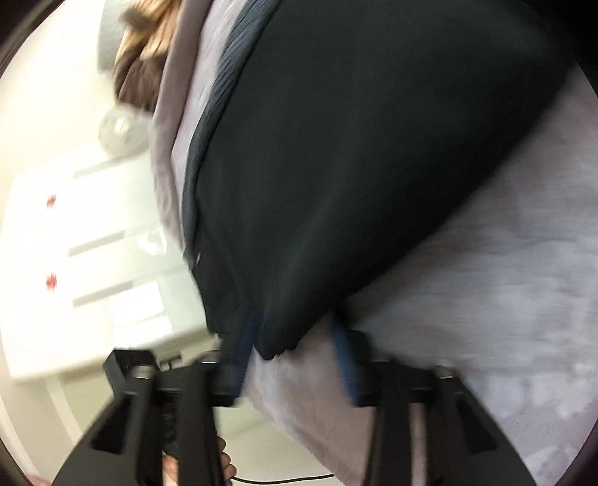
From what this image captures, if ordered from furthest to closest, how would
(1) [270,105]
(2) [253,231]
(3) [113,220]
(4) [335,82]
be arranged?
(3) [113,220] → (2) [253,231] → (1) [270,105] → (4) [335,82]

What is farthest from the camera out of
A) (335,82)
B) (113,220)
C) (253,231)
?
(113,220)

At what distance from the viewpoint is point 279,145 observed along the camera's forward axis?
95 mm

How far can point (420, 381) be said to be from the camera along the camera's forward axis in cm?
6.3

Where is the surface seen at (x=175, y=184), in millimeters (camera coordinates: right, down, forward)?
(-266, -158, 453)

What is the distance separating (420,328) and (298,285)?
52 millimetres

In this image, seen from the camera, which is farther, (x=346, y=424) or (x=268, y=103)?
(x=346, y=424)

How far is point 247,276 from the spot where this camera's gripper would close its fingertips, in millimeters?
46

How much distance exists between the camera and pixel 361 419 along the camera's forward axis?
115 millimetres

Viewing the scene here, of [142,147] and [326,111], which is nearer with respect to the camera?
[326,111]

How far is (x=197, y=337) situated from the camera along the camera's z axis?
137.2 centimetres

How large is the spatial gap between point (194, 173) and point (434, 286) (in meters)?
0.198

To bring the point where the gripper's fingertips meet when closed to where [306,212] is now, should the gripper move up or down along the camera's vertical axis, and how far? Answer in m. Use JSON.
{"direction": "up", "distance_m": 0.053}

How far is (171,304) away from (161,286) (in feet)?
0.432

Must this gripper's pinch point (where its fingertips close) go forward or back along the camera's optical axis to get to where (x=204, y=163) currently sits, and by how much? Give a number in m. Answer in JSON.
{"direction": "forward", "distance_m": 0.043}

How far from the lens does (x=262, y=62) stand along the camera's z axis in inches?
3.55

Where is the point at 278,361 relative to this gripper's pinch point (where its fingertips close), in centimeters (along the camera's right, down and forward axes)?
(-1.4, 5.6, 5.6)

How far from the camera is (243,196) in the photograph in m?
0.130

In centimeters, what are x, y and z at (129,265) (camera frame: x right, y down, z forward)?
(-107.4, 7.1, 122.5)

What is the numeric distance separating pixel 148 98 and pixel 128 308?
4.222 ft

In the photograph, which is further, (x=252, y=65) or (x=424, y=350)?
(x=252, y=65)

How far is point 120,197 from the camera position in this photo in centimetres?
132.5

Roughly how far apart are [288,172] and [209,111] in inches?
3.75

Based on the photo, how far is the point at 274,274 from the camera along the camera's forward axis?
0.121m

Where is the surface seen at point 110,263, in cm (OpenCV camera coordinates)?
(-120.4, 5.7, 116.1)

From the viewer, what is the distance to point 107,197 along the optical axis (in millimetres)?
1266

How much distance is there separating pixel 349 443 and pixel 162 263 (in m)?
1.517
